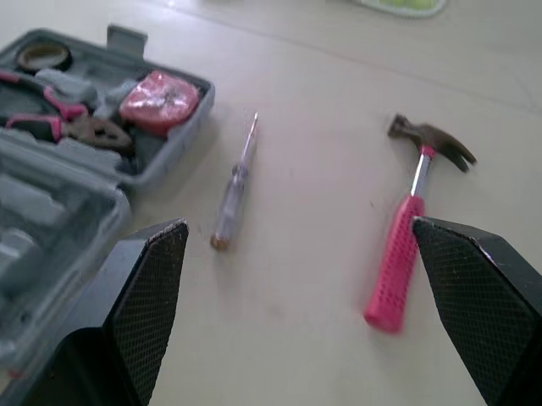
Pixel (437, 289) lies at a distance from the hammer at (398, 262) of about 0.139 m.
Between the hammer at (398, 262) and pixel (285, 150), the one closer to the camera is the hammer at (398, 262).
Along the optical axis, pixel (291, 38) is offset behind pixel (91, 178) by 0.130 m.
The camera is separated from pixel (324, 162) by 0.272 m.
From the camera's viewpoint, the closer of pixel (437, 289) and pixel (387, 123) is pixel (437, 289).
